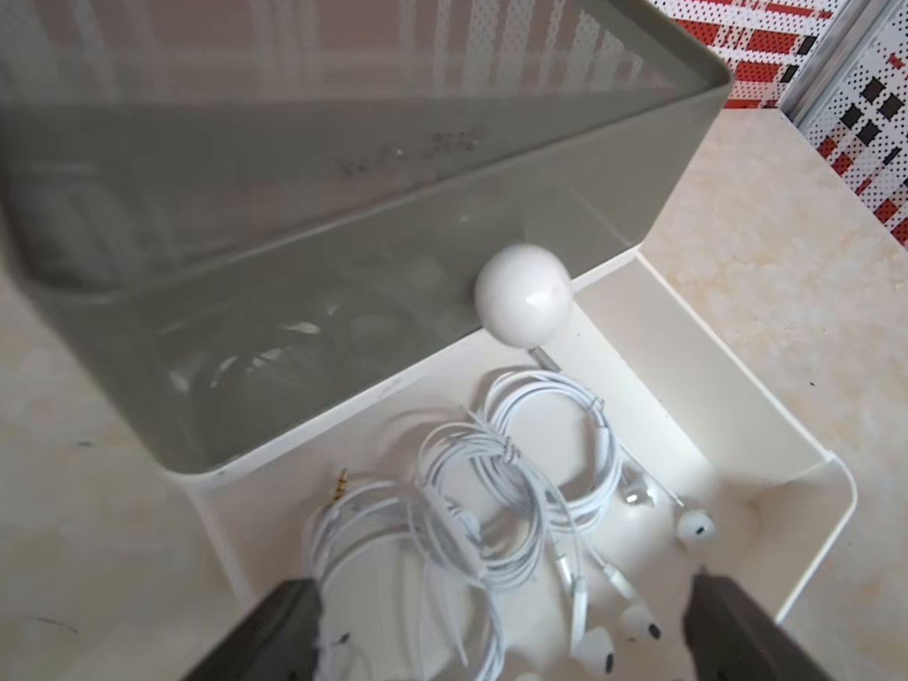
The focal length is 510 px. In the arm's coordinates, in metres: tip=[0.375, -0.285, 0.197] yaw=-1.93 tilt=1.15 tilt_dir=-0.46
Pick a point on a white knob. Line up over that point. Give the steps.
White knob: at (522, 287)
Where the gripper would land: (431, 671)
Error right in the image ≈ 0.005 m
Error up in the image ≈ 0.071 m
Image right, in the arm's axes = (cos(yaw), sin(yaw)) = (cos(-1.93), sin(-1.93)) = (-0.352, -0.936)
Image up, in the arm's axes = (-sin(yaw), cos(yaw)) = (0.936, -0.352)
Move = error right · image right + error up · image up = 0.005 · (-0.352, -0.936) + 0.071 · (0.936, -0.352) = (0.065, -0.030) m
New position = tip + move = (0.375, -0.285) + (0.065, -0.030) = (0.440, -0.315) m
Length of the move = √(0.065² + (-0.030)²) = 0.072 m
Already lined up (within 0.02 m)? 0.072 ≥ 0.02, so no
